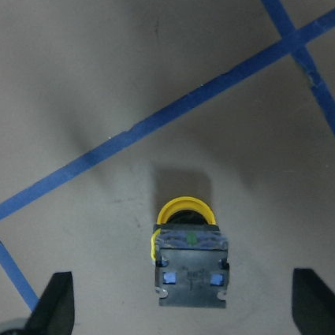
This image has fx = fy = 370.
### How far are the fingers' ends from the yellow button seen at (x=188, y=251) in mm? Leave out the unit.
18

